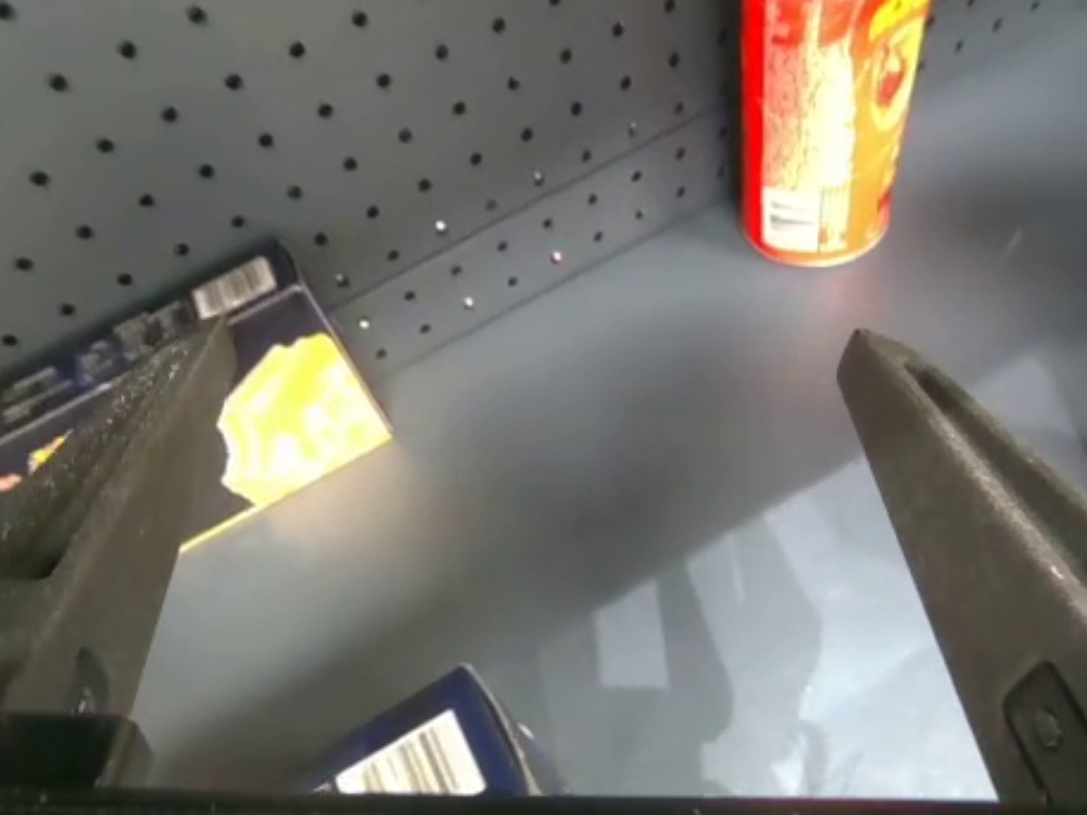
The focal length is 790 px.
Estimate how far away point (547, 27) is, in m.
0.31
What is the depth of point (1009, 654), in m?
0.09
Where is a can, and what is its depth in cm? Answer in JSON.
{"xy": [837, 8], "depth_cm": 27.7}
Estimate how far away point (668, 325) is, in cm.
37.5
